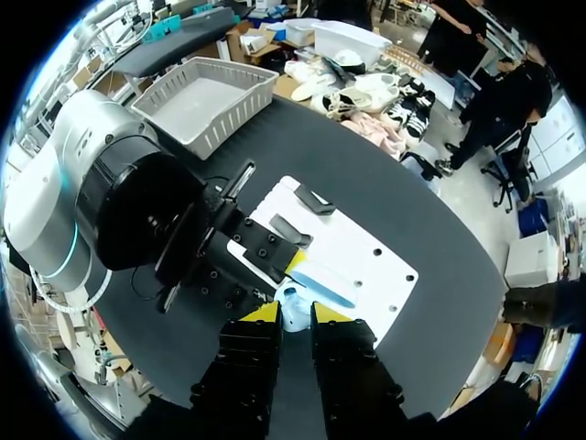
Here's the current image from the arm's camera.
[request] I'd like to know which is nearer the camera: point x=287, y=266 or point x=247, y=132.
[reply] point x=287, y=266
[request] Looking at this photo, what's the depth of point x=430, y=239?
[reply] about 32 cm
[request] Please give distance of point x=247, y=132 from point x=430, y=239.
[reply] about 43 cm
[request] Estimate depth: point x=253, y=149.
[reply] about 34 cm
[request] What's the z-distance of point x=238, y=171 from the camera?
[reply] about 13 cm
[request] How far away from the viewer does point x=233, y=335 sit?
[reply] about 8 cm
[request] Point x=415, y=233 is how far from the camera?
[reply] about 32 cm
